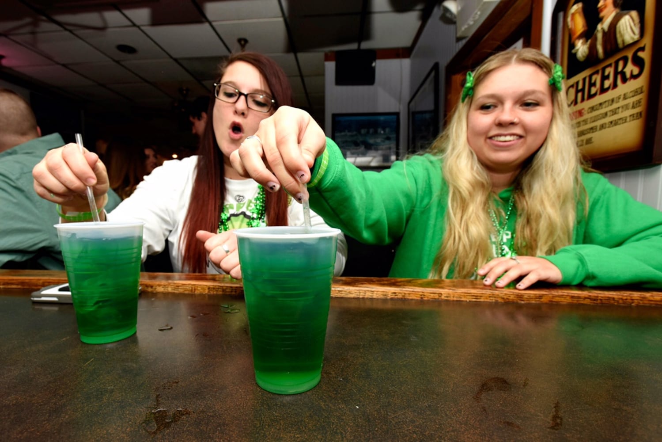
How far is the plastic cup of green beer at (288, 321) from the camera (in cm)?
37.8
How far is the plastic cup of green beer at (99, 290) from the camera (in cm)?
50.4
